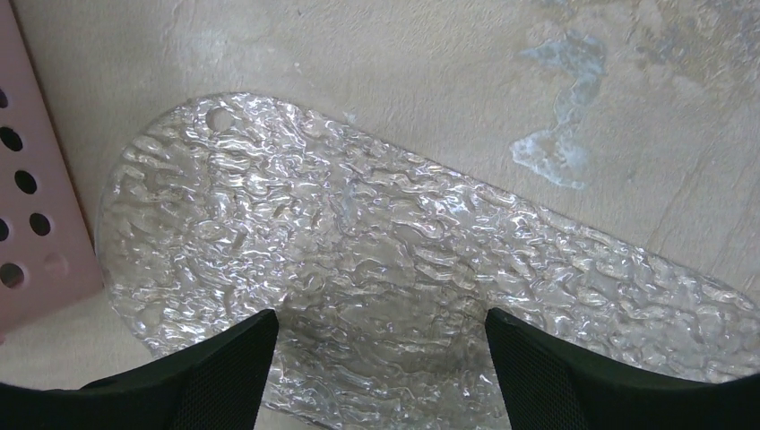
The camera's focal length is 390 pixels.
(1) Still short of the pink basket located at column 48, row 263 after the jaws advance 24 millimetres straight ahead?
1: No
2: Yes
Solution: 1
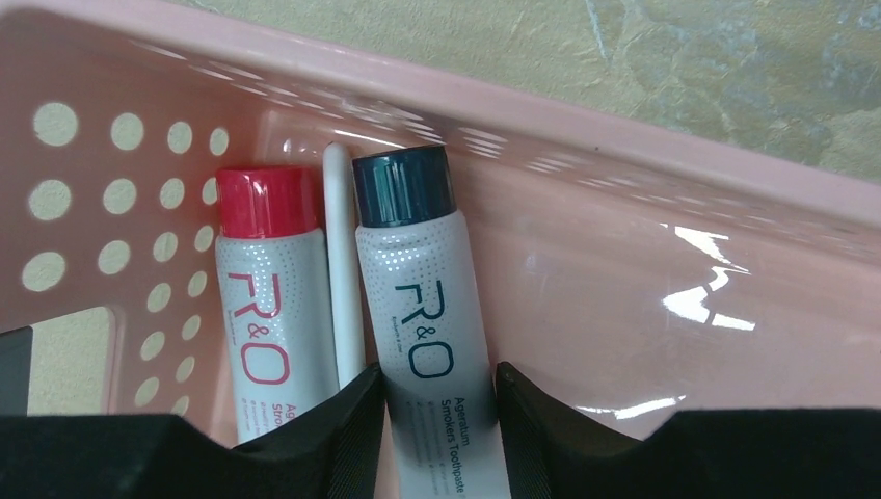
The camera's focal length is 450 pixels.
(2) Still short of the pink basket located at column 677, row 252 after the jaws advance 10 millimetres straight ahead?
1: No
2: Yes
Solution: 2
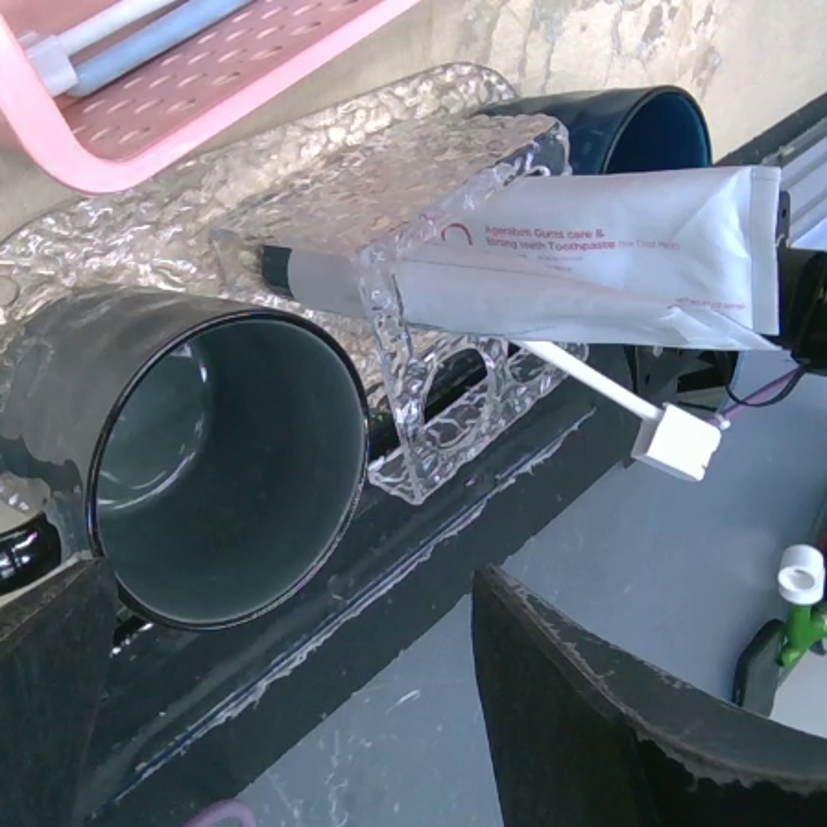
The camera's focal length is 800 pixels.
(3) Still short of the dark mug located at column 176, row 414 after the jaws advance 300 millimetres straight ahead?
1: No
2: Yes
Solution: 1
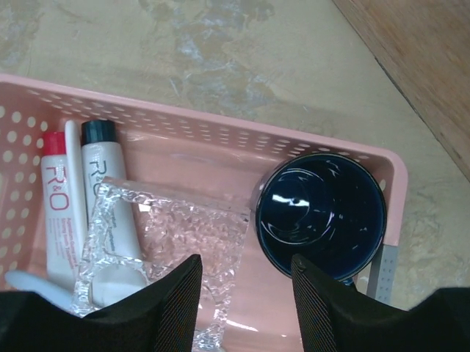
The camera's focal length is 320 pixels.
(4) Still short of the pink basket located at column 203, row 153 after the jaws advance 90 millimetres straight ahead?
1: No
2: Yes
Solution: 2
